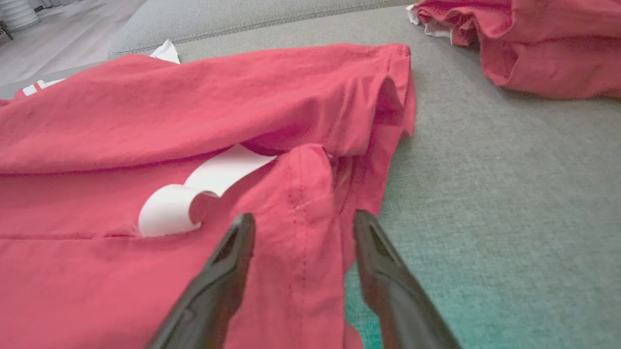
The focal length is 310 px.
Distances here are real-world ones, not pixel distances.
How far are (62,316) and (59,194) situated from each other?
0.072m

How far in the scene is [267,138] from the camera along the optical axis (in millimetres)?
155

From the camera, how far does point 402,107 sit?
0.154 metres

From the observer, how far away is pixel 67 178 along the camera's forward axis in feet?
0.513

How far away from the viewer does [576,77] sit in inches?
6.41

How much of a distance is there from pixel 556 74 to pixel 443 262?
0.404 feet

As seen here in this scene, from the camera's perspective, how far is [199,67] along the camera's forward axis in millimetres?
188

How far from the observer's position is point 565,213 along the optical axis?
0.123 metres

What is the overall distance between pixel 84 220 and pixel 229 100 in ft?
0.311

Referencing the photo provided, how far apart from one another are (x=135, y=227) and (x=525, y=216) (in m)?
0.162

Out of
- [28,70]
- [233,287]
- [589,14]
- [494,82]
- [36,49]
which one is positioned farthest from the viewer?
[36,49]

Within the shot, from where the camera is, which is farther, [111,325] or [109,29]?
[109,29]

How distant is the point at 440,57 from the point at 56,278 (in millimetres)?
250

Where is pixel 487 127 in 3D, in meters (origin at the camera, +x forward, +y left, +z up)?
(0.161, -0.089, 0.024)

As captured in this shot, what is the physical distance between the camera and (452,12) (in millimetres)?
201

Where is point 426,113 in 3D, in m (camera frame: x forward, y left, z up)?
(0.175, -0.063, 0.033)

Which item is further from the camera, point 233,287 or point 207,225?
point 207,225

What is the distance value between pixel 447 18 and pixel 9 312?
0.281 m

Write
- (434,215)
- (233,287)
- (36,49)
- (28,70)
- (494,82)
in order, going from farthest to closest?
(36,49)
(28,70)
(494,82)
(434,215)
(233,287)

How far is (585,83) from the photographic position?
16.5cm

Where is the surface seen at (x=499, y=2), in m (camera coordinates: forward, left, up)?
(0.170, -0.099, 0.091)

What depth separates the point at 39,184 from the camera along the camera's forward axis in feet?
0.509

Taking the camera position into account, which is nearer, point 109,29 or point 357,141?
point 357,141
